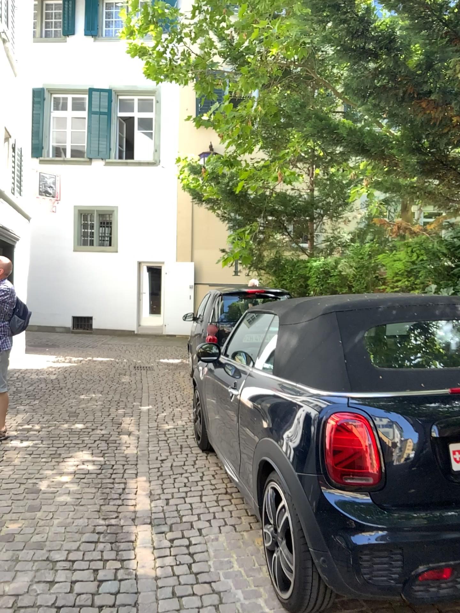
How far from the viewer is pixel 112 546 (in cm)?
290

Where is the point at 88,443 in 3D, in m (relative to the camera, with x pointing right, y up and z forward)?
(-1.33, -1.29, 4.79)

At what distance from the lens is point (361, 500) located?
6.47 ft

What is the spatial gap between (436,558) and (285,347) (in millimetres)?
1134

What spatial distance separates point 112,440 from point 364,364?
3.32 metres

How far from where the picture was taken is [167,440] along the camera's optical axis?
16.3 ft

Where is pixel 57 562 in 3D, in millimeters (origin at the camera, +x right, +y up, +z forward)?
(-911, -1356, 2701)

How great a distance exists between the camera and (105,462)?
4301 millimetres

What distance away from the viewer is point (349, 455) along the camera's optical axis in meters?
2.02

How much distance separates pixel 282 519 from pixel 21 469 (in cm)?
254

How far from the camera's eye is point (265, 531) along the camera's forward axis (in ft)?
8.32

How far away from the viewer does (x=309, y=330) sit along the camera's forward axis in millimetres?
2588

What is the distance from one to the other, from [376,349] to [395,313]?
307 mm

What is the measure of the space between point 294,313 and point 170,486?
6.16ft

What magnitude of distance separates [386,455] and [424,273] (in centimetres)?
296

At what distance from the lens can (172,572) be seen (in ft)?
8.69

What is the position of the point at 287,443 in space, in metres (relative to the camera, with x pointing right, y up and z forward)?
(0.24, -0.59, 2.19)

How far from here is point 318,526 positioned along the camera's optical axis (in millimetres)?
2012
